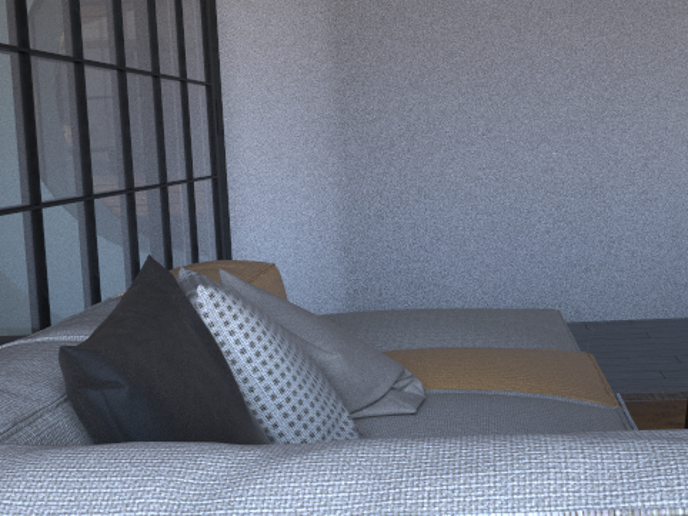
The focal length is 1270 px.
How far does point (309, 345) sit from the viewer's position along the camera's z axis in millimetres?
2260

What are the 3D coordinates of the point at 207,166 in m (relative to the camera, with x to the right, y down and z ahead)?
(-0.55, -0.37, 5.07)

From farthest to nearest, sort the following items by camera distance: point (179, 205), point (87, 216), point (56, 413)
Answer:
point (179, 205), point (87, 216), point (56, 413)

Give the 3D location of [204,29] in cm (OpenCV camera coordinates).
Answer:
(-57, -93, 514)

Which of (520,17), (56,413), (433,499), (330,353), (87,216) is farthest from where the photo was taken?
(520,17)

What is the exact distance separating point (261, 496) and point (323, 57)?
17.1ft

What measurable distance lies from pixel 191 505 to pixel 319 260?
518 cm

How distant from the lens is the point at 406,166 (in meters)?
6.13

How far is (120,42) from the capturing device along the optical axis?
3866mm

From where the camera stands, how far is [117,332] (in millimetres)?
1650

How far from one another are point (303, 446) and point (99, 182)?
255 cm

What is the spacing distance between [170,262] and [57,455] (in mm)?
3252

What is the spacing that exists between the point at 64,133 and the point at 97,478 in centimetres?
234

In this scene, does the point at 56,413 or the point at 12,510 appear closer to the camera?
the point at 12,510

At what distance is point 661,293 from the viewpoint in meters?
6.07

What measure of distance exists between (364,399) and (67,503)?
4.24 feet

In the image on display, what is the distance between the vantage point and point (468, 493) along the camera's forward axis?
40.1 inches

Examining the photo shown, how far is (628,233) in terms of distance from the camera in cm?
606

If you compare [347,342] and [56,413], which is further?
[347,342]

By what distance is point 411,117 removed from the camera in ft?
20.0

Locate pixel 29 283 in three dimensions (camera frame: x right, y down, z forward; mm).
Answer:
(-749, 61, 2993)

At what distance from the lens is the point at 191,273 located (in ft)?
7.51

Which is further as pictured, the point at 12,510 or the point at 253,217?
the point at 253,217
